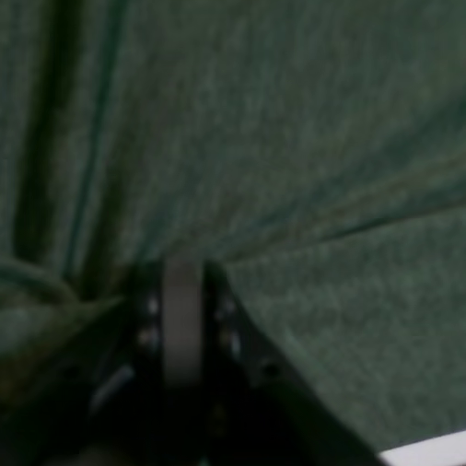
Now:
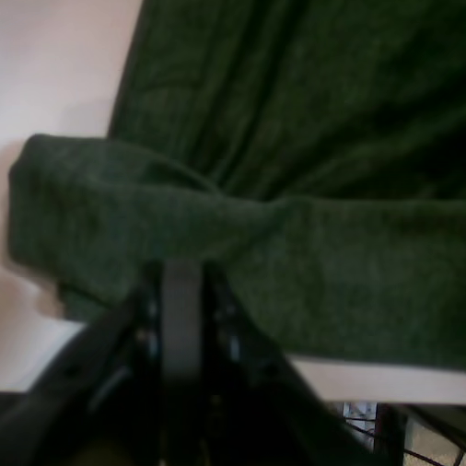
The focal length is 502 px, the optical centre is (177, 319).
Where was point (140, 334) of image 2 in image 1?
on the gripper
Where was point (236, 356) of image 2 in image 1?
on the gripper
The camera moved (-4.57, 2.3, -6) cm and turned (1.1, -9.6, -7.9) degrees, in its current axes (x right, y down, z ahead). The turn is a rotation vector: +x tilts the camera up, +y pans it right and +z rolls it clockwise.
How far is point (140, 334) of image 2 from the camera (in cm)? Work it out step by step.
Same point in image 1: it moves with the camera, so can't triangulate
Depth ≈ 9.8 cm
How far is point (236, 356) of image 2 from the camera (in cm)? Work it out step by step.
Same point in image 1: it moves with the camera, so can't triangulate
Depth ≈ 9.1 cm
